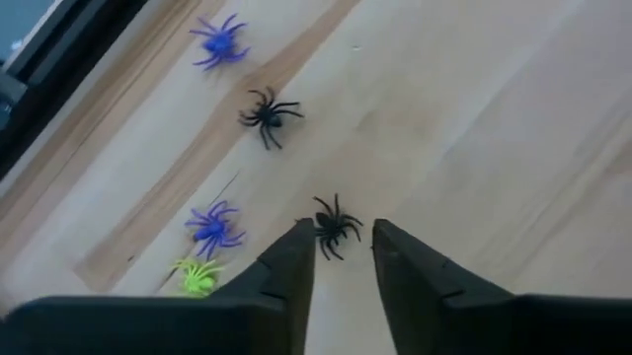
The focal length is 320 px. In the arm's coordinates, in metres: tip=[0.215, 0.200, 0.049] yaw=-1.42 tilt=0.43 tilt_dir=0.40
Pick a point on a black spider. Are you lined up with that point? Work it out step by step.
Black spider: at (336, 227)
Spot straight below the gripper: (350, 224)
Gap right in the picture ≈ -0.007 m
Gap up in the picture ≈ -0.002 m
Picture right, in the arm's axes = (cos(yaw), sin(yaw)) = (cos(-1.42), sin(-1.42)) = (0.150, -0.989)
Picture up, in the arm's axes = (-sin(yaw), cos(yaw)) = (0.989, 0.150)
Move = gap right × picture right + gap up × picture up = -0.007 × (0.150, -0.989) + (-0.002) × (0.989, 0.150) = (-0.003, 0.007) m
New position = tip + move = (0.215, 0.200) + (-0.003, 0.007) = (0.212, 0.207) m
Length of the move = √((-0.003)² + 0.007²) = 0.008 m
Lined up (within 0.02 m)? 0.008 < 0.02, so yes
